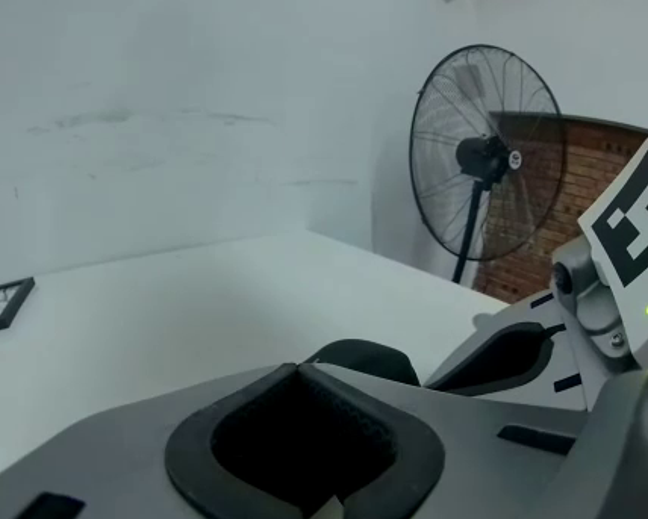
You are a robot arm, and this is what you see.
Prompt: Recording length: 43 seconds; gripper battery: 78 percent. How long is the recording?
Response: The recording is 43 seconds long.

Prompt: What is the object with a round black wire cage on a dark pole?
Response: It is a standing fan.

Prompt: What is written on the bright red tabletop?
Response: The tabletop is white, with no visible writing.

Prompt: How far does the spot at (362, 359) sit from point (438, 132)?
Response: Approx. 76.2 cm.

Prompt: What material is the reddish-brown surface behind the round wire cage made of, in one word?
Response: Brick

